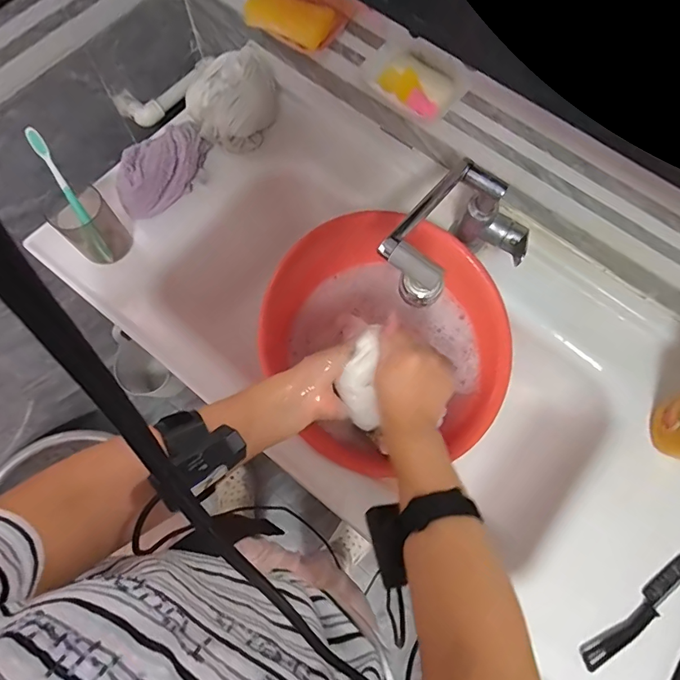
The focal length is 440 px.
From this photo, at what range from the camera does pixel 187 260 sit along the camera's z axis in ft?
2.35

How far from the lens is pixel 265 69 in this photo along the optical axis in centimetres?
70.8

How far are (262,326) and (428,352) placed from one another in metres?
0.23

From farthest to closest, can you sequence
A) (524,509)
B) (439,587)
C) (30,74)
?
(30,74) → (524,509) → (439,587)

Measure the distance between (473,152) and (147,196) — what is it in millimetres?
494

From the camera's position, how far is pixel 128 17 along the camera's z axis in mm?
790

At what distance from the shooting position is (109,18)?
76.6 cm

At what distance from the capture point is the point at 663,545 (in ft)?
1.80

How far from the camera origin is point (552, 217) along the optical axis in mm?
656

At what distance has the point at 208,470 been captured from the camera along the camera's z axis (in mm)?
334

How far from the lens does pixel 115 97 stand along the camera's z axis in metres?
0.85

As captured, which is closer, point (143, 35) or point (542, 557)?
point (542, 557)

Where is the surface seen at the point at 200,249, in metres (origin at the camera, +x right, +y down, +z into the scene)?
(-0.228, -0.148, 0.717)

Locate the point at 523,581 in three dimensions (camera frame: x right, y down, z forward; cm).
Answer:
(22.8, 30.0, 54.6)

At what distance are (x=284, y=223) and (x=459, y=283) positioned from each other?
12.61 inches

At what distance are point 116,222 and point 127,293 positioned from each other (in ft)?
0.36

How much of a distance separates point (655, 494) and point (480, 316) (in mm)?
322

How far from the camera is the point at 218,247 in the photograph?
0.73 m

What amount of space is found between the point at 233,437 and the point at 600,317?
1.882 ft

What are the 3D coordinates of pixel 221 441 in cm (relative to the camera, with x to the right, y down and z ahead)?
(-9.2, 7.9, 34.3)

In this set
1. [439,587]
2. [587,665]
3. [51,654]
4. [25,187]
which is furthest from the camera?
[25,187]

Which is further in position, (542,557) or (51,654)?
(542,557)

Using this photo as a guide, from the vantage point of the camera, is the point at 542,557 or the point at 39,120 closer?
the point at 542,557
